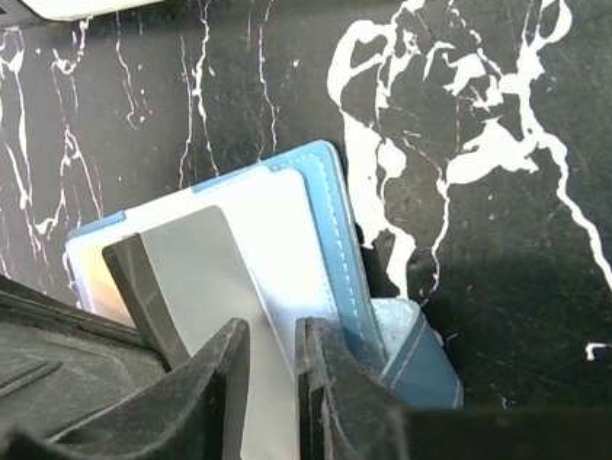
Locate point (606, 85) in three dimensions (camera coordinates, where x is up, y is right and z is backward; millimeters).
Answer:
(25, 52, -99)

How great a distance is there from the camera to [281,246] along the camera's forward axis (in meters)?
0.15

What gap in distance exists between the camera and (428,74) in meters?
0.12

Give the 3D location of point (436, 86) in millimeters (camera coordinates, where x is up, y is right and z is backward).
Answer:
(30, 27, -121)

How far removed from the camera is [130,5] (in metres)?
0.14

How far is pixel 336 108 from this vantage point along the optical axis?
0.14m

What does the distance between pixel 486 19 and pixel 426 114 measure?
0.02m

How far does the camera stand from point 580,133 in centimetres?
10.4

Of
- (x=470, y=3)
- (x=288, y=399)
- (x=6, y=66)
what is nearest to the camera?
(x=470, y=3)

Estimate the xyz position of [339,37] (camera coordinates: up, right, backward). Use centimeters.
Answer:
(4.4, 0.8, -13.4)

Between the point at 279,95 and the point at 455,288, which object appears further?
the point at 279,95

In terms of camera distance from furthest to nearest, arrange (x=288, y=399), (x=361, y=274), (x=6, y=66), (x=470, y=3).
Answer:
(x=6, y=66) > (x=288, y=399) > (x=361, y=274) > (x=470, y=3)

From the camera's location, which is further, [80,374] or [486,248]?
[80,374]

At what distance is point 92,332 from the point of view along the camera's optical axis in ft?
0.61

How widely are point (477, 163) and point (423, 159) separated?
13 mm

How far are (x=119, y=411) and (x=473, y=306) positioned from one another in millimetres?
78

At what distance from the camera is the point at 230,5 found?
0.16m

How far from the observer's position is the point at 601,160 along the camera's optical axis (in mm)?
102

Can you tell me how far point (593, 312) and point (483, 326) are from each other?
0.93 inches

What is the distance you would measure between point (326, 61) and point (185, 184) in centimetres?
7.0

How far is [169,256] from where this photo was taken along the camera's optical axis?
0.18 meters

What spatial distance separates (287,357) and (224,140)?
2.57 inches

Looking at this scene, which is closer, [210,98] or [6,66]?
[210,98]
